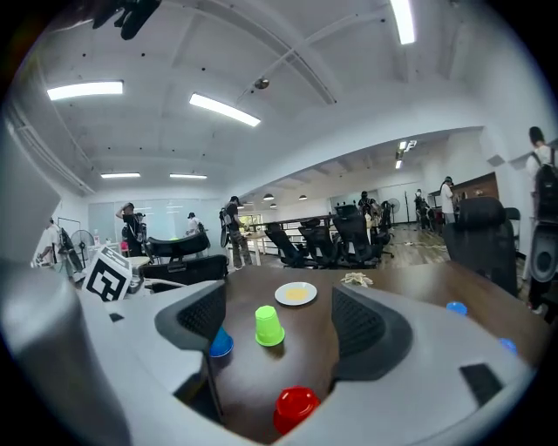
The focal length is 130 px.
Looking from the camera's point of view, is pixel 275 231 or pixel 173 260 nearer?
pixel 173 260

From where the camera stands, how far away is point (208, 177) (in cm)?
510.2

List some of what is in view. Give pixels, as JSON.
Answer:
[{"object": "upturned red plastic cup", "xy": [295, 408]}]

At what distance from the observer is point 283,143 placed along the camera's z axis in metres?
3.132

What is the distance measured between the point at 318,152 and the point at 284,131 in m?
1.215

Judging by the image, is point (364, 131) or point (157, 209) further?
point (157, 209)

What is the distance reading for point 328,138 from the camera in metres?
2.362

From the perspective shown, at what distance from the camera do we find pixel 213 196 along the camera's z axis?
5.240 m

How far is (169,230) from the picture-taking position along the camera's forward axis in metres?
3.947

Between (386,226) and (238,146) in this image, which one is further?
(238,146)

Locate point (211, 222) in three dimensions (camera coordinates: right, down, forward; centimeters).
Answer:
(-285.6, 12.0, 512.4)

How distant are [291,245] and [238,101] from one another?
9.849 feet

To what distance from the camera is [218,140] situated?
132.32 inches

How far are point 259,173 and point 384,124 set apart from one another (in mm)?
3362

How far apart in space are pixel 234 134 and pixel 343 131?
9.342 ft

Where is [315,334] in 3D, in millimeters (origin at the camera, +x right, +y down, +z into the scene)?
(85, 278, 254)

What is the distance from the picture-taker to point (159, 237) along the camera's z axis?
11.998ft

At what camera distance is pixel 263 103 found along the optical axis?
7.377ft
